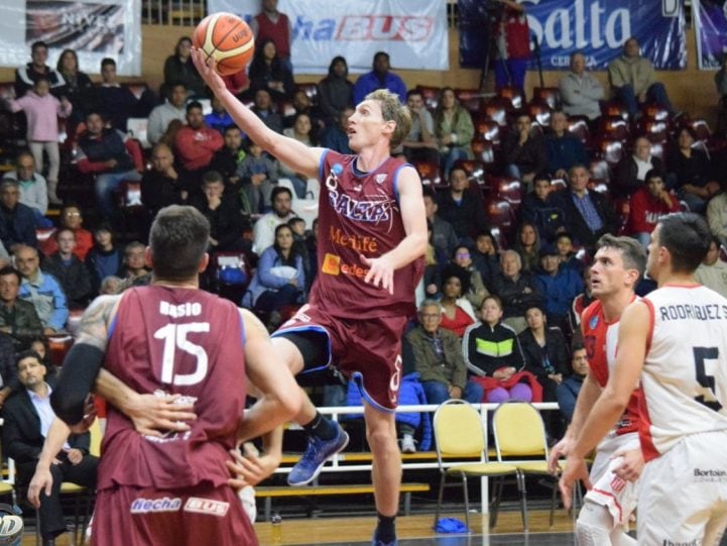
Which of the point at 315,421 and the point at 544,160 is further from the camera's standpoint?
the point at 544,160

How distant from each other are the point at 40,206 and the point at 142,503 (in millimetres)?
11250

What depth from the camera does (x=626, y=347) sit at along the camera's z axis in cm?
558

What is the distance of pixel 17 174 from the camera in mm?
15256

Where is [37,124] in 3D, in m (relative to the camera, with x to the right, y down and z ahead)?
(-3.95, -1.80, 16.00)

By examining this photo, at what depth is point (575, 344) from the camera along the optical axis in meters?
13.7

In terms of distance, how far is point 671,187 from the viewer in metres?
18.5

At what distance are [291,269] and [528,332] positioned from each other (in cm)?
260

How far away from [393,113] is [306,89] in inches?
437

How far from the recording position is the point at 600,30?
2110 centimetres

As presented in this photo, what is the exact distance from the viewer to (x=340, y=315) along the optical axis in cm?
719

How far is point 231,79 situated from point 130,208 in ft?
24.1

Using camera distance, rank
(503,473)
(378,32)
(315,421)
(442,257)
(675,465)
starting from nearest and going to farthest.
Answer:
(675,465)
(315,421)
(503,473)
(442,257)
(378,32)

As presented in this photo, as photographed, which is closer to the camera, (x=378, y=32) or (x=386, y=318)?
(x=386, y=318)

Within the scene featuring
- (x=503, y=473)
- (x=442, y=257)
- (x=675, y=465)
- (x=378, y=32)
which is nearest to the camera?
(x=675, y=465)

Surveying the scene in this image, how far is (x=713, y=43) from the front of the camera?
71.1 ft

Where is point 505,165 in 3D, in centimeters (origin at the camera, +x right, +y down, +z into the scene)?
(199, -151, 1849)

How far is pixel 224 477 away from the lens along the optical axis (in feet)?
14.9

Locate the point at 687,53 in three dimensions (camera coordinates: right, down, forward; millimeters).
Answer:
(5309, -3589, 21643)

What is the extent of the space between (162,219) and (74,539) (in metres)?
6.98

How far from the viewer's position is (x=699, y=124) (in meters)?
20.1

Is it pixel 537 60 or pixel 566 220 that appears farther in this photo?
pixel 537 60

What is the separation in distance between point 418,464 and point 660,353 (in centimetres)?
699
